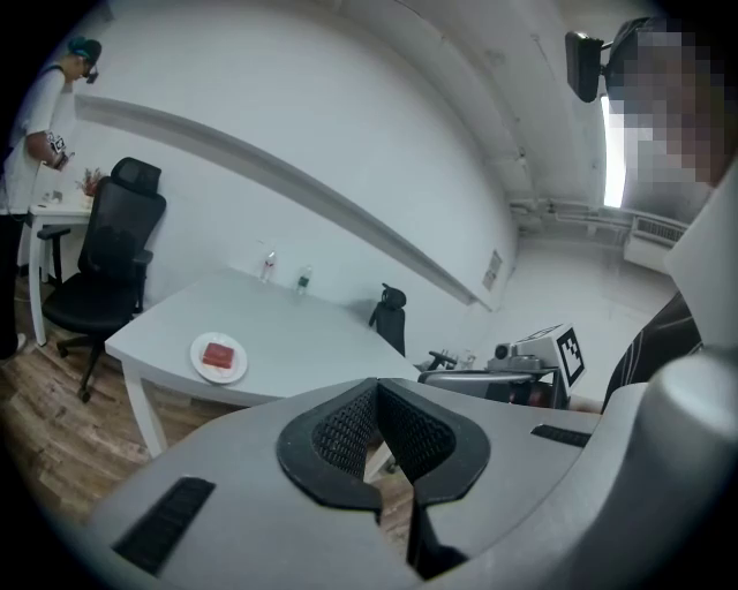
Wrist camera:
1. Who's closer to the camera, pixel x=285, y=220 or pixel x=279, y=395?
Pixel x=279, y=395, I think.
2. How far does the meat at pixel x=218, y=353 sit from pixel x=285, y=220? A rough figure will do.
Somewhere around 102 centimeters.
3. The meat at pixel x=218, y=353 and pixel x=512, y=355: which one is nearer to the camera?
Pixel x=512, y=355 is nearer the lens.
